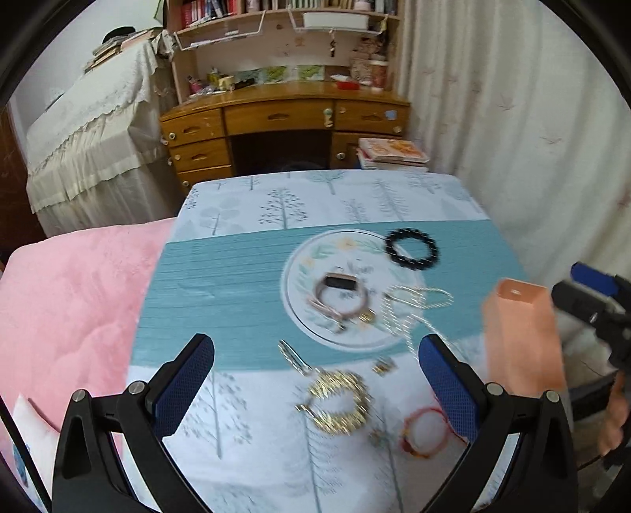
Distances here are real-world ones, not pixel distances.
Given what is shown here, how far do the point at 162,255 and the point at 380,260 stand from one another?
371mm

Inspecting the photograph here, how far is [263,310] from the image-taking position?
0.308 meters

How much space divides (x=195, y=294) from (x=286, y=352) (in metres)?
0.161

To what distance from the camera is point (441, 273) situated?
342 mm

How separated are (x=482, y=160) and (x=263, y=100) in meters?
0.879

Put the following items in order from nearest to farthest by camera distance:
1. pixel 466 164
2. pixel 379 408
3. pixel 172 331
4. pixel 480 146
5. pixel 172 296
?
1. pixel 379 408
2. pixel 172 331
3. pixel 172 296
4. pixel 480 146
5. pixel 466 164

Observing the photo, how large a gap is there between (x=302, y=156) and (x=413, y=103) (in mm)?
618

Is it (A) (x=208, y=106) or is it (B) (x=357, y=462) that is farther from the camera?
(A) (x=208, y=106)

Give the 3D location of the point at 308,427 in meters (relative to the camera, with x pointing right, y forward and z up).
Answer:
(-0.006, 0.218, -0.170)

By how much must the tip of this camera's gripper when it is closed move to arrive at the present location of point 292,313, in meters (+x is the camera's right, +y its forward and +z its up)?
(-0.028, 0.175, -0.023)

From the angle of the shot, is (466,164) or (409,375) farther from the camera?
(466,164)

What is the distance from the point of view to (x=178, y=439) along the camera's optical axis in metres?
0.197

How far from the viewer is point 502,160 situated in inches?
17.57

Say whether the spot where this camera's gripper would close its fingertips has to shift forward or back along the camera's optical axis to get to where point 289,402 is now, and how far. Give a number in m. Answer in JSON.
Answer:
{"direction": "forward", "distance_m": 0.106}

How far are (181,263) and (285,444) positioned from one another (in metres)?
0.310

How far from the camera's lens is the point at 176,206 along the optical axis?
1.237 m

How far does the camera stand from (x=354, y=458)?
195mm

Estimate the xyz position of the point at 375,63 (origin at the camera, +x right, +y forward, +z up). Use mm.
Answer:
(299, 847, 1000)

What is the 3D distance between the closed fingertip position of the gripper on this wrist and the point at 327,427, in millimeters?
161

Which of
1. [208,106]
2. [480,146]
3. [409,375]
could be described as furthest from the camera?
[208,106]

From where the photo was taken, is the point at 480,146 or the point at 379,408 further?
the point at 480,146

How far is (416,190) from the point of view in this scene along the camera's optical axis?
1.576 ft

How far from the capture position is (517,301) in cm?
29.8

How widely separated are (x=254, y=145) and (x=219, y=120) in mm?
237

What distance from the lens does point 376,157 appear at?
0.790 metres

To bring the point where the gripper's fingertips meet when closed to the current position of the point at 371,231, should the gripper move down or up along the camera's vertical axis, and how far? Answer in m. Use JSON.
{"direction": "up", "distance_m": 0.095}

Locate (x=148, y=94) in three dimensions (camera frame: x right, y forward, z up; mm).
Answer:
(-828, 754, 866)
